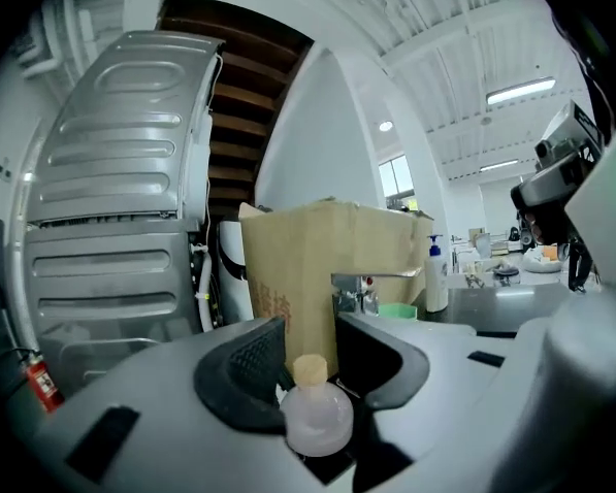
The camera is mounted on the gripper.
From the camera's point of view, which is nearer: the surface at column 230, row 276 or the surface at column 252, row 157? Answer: the surface at column 230, row 276
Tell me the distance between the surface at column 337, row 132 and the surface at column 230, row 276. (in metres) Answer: about 1.165 metres
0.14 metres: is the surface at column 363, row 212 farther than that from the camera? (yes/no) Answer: yes
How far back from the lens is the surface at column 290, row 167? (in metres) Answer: about 1.315 metres
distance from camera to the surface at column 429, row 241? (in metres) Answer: about 0.441 metres
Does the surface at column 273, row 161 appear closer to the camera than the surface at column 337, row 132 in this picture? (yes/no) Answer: no
